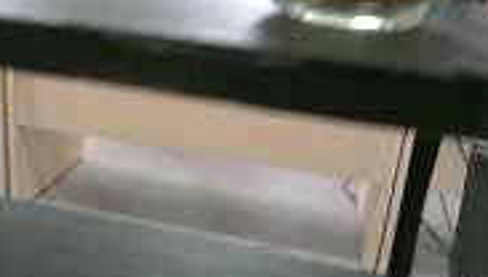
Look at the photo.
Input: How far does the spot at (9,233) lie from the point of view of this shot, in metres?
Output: 0.329 metres
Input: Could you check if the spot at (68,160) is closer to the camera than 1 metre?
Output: no
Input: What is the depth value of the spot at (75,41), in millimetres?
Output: 151 millimetres
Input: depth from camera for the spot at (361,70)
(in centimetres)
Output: 14.2 centimetres
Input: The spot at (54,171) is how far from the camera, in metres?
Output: 1.976 metres
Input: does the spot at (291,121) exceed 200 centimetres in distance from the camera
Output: no
